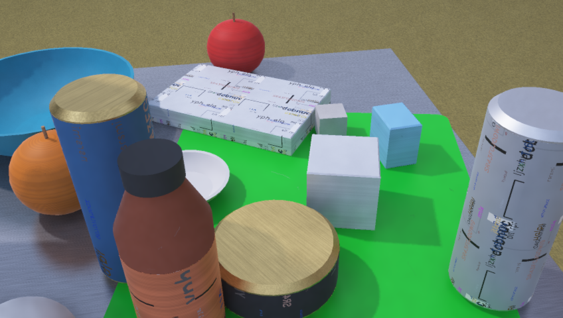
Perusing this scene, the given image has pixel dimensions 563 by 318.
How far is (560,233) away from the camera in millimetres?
1250

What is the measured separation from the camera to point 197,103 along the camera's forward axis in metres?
0.511

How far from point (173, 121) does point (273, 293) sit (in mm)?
258

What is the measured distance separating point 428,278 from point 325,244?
79 mm

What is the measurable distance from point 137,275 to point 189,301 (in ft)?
0.101

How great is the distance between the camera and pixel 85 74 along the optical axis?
554 millimetres

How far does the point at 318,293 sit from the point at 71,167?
16.3 cm

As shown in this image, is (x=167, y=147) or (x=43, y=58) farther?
(x=43, y=58)

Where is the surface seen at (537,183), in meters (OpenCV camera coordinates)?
(0.130, 0.012, 0.263)

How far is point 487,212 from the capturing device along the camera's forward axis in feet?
0.948

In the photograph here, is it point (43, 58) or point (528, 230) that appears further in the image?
point (43, 58)

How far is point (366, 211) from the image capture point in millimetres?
377

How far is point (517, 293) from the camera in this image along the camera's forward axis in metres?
0.312

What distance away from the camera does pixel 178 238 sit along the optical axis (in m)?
0.248

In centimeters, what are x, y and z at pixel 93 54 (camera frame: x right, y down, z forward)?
(-19.8, -11.1, 54.9)

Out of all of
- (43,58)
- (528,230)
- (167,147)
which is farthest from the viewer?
(43,58)

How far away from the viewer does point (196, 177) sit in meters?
0.438

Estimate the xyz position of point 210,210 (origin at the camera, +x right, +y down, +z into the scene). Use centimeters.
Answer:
(-3.7, 2.7, 26.9)

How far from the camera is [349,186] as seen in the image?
366 millimetres

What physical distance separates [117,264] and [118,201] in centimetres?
5.4

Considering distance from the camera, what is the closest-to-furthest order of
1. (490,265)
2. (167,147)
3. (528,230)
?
(167,147) → (528,230) → (490,265)

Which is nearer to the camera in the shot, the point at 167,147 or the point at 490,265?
the point at 167,147

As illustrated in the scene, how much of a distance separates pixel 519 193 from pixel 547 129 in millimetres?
38
